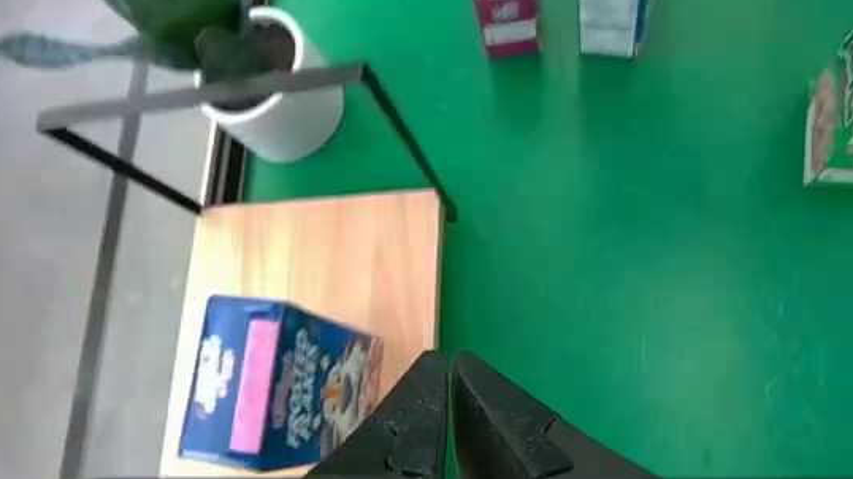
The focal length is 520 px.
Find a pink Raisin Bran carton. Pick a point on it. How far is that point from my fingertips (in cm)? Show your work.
Where the fingertips would meet: at (448, 372), depth ≈ 11.0 cm
Pink Raisin Bran carton: at (508, 45), depth ≈ 38.3 cm
Ahead = object depth − fingertip depth = 38.3 − 11.0 = 27.3 cm
Right of the fingertips ≈ 7.0 cm
Down from the fingertips ≈ -19.7 cm
Straight-line distance = √(ahead² + right² + down²) = √(27.3² + 7.0² + (-19.7)²) = 34.4 cm
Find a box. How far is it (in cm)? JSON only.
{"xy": [286, 381], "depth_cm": 22.5}
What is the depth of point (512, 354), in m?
0.345
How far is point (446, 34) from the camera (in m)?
0.423
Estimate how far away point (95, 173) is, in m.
1.715
